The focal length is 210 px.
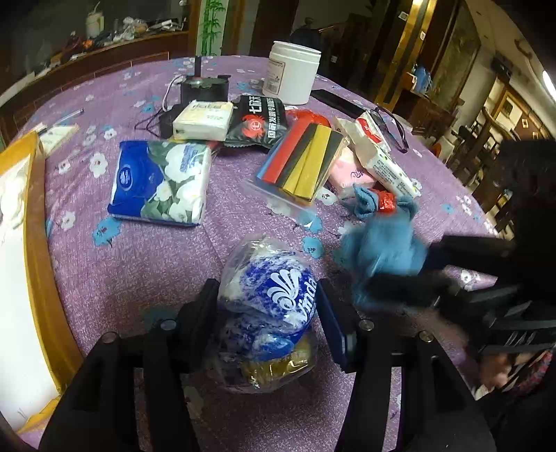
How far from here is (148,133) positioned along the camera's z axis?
0.203 metres

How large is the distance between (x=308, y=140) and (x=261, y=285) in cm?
13.7

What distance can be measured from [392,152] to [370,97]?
6.401ft

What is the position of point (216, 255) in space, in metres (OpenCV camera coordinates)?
(-0.033, 0.018, 0.136)

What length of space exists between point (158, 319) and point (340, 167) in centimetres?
18.5

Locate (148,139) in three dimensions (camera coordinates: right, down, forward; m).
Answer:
(-0.133, -0.099, 0.198)

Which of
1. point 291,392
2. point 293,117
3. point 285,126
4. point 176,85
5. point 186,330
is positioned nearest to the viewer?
point 186,330

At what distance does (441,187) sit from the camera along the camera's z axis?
259 mm

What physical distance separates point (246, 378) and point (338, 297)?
0.183 ft

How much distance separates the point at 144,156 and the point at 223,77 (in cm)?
17.6

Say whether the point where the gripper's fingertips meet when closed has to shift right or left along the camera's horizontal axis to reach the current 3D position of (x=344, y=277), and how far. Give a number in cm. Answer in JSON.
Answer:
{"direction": "right", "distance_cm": 5.5}

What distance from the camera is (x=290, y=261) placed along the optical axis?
4.29 inches

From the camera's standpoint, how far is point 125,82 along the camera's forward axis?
316 mm

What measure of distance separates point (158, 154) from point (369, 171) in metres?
0.177

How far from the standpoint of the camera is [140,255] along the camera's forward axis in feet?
0.406

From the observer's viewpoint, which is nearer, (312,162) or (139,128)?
(312,162)

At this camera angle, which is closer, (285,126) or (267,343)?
(267,343)

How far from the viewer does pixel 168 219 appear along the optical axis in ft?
0.422

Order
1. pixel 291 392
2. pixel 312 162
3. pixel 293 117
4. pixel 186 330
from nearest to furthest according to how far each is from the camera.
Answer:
pixel 186 330 → pixel 291 392 → pixel 312 162 → pixel 293 117

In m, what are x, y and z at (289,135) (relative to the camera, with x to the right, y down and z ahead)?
(0.020, -0.082, 0.179)

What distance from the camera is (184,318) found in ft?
0.254

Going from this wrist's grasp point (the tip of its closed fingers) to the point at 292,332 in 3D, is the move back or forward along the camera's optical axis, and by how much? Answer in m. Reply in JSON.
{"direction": "back", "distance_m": 0.050}

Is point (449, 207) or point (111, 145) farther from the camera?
point (449, 207)

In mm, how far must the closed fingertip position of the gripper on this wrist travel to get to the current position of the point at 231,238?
39

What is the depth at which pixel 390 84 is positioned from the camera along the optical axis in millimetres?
1470

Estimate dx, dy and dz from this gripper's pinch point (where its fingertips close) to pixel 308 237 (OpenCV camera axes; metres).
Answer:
(0.030, -0.027, 0.027)

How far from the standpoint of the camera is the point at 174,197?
0.126m
